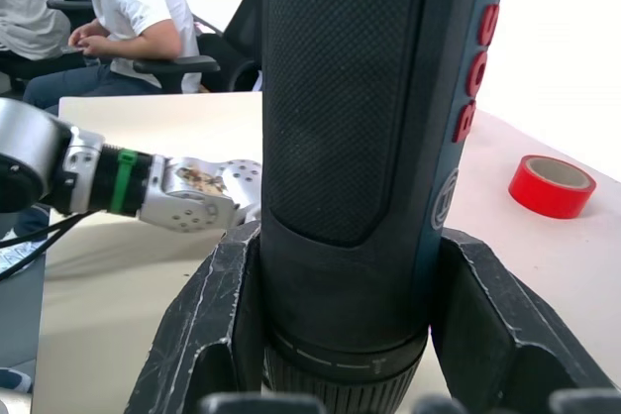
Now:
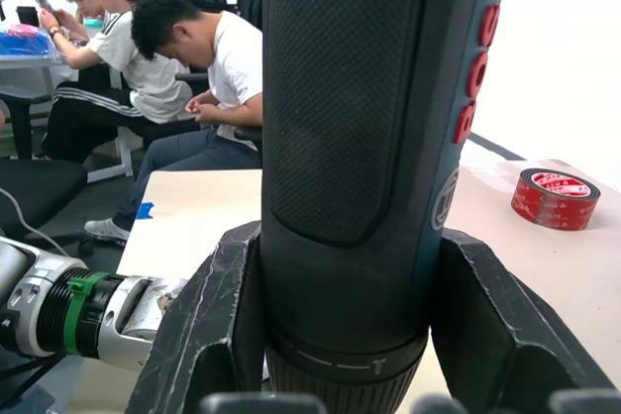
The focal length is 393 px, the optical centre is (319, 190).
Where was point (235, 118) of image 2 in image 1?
[132, 51]
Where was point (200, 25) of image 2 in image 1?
out of view
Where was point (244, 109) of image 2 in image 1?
[141, 40]
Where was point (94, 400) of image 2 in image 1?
[71, 271]
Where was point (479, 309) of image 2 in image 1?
on the gripper
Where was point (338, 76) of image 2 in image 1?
on the gripper
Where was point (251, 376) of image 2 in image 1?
on the gripper
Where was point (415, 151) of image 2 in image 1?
on the gripper
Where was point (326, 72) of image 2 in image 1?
on the gripper
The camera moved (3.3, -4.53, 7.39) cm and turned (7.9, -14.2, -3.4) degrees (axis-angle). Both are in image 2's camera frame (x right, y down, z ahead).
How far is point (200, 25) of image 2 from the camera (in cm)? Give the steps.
Match in image 1: out of view, so can't triangulate
Depth ≈ 123.5 cm
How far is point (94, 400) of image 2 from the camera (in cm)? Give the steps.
Match in image 1: (71, 271)
Lens distortion: small
Without the rotation = (71, 271) rotated by (-7.9, 14.2, 3.4) degrees = (180, 306)
Disparity in y = 306 − 400 = -94 px
Pixels from centre = 306 − 190 = 116 px
Depth = (focal length × move down − pixels from centre × move ahead) / disparity = (393 × (-4.53) − 116 × 7.39) / (-94) = (-1780.29 − 857.24) / (-94) = -2637.53 / (-94) = 28.1 cm
